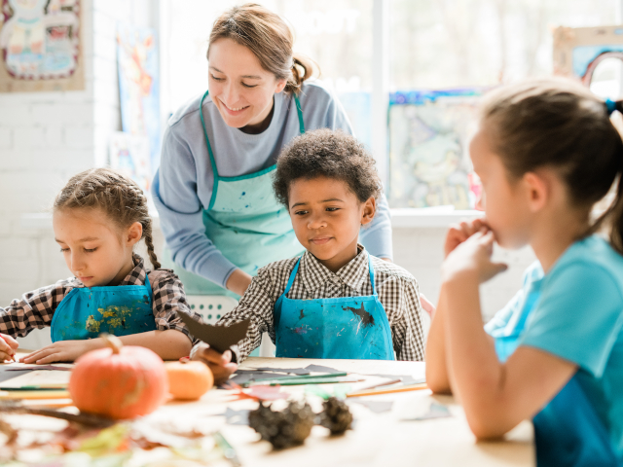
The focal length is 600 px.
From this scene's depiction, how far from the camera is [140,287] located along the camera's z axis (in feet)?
4.36

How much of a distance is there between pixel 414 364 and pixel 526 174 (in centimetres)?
44

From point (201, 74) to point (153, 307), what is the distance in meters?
1.84

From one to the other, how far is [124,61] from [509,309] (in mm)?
2265

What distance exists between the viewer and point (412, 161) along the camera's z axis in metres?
2.65

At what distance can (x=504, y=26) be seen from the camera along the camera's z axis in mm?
2575

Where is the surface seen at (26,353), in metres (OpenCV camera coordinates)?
(-0.59, 0.25, 1.23)

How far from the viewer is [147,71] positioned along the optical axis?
2822 millimetres

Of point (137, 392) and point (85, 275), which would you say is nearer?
point (137, 392)

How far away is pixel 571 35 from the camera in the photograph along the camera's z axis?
239 centimetres

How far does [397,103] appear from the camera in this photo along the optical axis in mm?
2656

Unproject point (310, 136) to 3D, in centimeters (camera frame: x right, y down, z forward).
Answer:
(0, -23, 144)

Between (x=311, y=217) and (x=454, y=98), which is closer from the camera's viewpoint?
(x=311, y=217)

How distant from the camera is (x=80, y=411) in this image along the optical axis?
744 mm

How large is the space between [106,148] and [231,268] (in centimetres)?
128

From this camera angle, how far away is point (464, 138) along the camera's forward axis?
260 centimetres

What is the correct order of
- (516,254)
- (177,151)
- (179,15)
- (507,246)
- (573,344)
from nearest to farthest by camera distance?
(573,344), (507,246), (177,151), (516,254), (179,15)

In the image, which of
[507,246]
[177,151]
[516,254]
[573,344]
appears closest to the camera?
[573,344]

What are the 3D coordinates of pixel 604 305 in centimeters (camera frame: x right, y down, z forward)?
(33, 8, 67)

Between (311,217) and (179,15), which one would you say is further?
(179,15)

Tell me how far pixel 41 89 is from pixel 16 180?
42cm

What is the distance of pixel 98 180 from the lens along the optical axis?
1407mm

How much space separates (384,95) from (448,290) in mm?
2044
